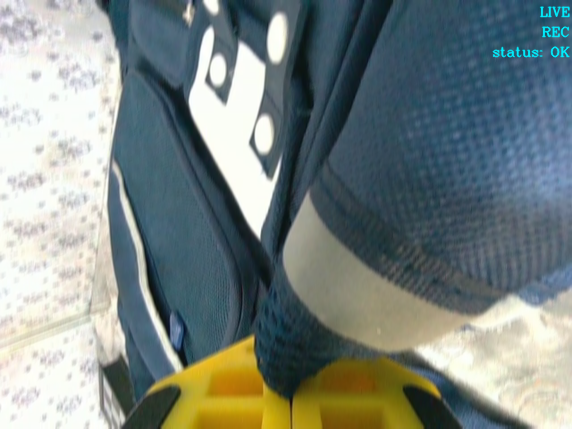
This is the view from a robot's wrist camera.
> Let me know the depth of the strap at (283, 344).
63 mm
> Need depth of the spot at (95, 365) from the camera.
836 mm
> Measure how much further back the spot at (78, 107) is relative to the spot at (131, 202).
202 mm
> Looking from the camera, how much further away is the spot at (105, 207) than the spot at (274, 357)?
555 mm
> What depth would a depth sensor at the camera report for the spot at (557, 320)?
158 mm
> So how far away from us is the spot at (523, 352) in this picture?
171 mm
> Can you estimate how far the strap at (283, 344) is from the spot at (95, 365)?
964 mm
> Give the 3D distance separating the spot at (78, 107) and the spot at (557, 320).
556 mm
